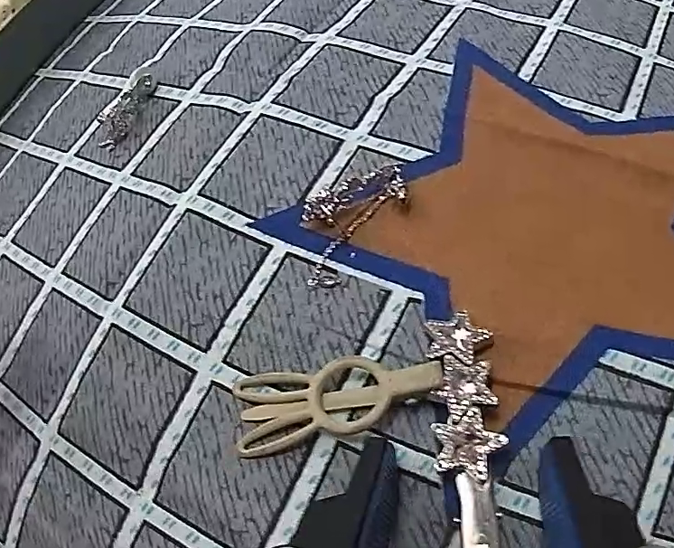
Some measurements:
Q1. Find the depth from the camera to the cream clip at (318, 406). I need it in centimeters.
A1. 13.6 centimeters.

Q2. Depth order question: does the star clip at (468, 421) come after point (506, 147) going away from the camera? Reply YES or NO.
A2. NO.

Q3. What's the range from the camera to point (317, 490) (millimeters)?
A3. 126 millimeters.

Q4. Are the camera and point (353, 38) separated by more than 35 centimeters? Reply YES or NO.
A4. NO.

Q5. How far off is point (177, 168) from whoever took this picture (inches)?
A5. 7.5 inches.

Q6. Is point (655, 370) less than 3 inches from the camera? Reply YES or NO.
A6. NO.

